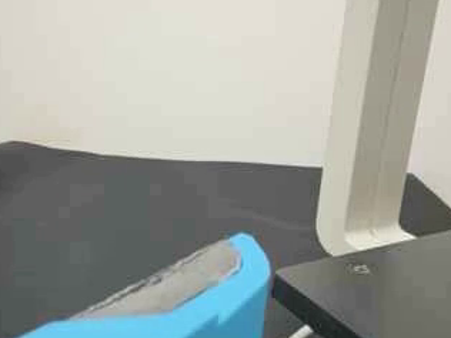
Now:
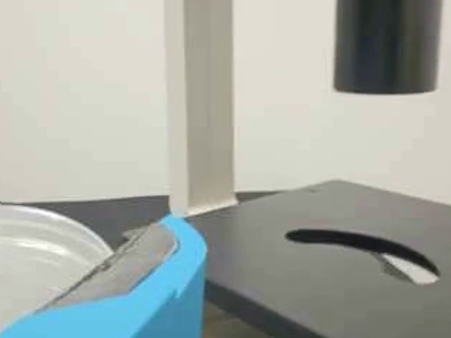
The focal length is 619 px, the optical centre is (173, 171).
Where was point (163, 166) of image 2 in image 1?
[261, 131]
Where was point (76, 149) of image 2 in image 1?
[171, 104]
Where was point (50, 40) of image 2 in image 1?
out of view
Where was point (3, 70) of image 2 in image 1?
[103, 13]
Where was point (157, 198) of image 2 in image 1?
[252, 166]
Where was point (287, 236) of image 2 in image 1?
out of view
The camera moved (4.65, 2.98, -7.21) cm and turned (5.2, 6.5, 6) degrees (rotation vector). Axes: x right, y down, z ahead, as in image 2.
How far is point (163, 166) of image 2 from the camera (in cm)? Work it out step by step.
Match in image 1: (261, 131)
Lens distortion: small
Without the rotation = (261, 131) rotated by (-5.2, -6.5, -6) degrees = (188, 182)
Parallax in x = 188 - 163 = 25 px
Pixels from centre = 188 - 173 = 15 px
Depth = (focal length * move right - pixels from centre * move ahead) / parallax = (619 * 4.65 - 15 * (-7.21)) / 25 = (2878.35 - (-108.15)) / 25 = 2986.5 / 25 = 119.5 cm
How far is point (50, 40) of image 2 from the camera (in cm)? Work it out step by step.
Match in image 1: out of view, so can't triangulate
Depth by eye ≈ 111.1 cm
